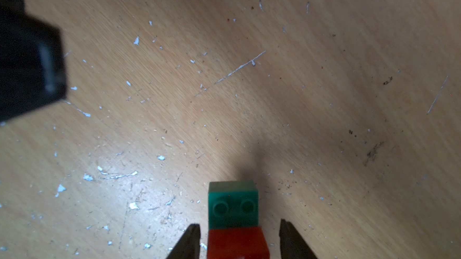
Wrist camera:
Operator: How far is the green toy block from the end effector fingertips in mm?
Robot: It's 18 mm.
